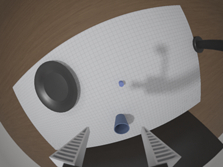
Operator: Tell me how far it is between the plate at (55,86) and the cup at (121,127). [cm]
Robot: The distance is about 35.3 centimeters.
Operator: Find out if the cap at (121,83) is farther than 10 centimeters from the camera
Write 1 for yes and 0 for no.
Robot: 1
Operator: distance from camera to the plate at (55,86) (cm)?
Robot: I'd estimate 38.7 centimeters.
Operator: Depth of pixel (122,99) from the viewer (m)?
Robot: The camera is 0.405 meters from pixel (122,99).
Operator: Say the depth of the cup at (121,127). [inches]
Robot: The camera is 15.6 inches from the cup at (121,127).
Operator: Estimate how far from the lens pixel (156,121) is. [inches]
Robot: Approximately 17.4 inches.
